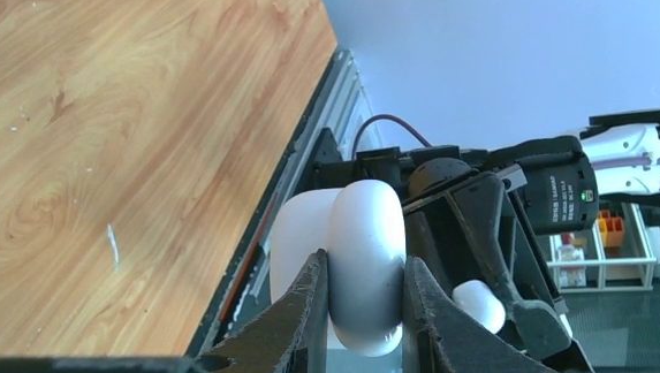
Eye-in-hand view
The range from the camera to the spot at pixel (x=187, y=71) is 46 centimetres.
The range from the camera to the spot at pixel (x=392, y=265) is 14 centimetres.
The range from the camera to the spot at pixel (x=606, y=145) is 41 centimetres.
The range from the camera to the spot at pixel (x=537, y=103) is 85 centimetres.
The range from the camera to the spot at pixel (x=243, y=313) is 50 centimetres.
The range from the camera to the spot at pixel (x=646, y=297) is 389 centimetres.
